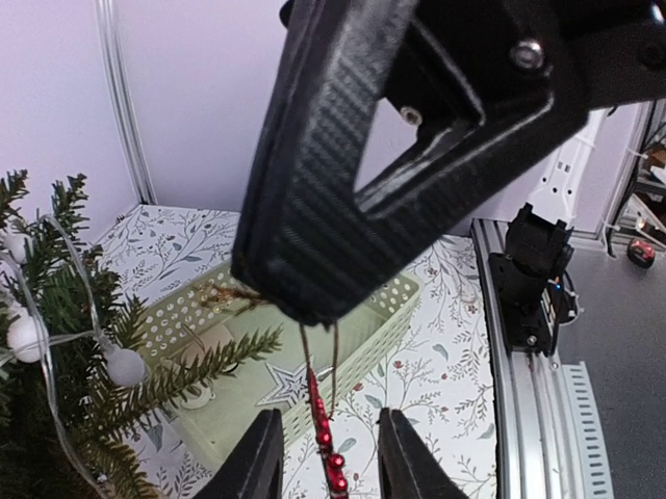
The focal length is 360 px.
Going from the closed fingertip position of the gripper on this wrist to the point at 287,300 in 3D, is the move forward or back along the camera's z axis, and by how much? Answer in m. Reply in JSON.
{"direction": "back", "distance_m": 0.049}

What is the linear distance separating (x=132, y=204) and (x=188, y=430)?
64.9cm

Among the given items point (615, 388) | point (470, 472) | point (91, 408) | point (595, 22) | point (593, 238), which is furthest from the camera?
point (593, 238)

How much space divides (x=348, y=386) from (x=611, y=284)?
19.48 inches

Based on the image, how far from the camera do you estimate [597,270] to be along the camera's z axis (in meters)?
0.512

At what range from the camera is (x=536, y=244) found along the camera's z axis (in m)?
0.372

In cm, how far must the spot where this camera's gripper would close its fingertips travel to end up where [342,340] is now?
33.9

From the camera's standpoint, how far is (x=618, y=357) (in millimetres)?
364

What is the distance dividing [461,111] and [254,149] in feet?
2.059

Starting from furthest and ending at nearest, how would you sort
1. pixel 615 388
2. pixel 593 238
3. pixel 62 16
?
pixel 593 238 → pixel 62 16 → pixel 615 388

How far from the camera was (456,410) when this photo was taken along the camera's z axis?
1.120 feet

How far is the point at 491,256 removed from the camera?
21.20 inches

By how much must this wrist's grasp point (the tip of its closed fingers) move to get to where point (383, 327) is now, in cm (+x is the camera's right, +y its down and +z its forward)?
(5.2, 3.1, 24.7)

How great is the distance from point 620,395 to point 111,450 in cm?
51.7

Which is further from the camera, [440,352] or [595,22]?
[440,352]

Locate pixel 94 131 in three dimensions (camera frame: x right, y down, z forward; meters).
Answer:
(-0.479, -0.230, 0.586)

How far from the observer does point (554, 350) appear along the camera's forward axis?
380mm

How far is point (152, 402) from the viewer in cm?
11.6

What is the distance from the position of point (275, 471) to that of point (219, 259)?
512 millimetres

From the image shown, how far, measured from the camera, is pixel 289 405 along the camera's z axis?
1.158ft

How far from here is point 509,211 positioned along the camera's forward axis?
2.071 ft

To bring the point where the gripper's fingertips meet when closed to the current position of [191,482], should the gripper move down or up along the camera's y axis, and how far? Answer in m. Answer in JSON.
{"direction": "down", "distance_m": 0.182}

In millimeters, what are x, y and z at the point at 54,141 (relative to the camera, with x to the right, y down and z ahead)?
(-501, -187, 492)

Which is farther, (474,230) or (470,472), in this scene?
(474,230)

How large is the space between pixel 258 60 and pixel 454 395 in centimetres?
58.8

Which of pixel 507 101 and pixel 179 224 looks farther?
pixel 179 224

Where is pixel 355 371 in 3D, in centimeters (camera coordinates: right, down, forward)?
(2.6, 13.1, 35.0)
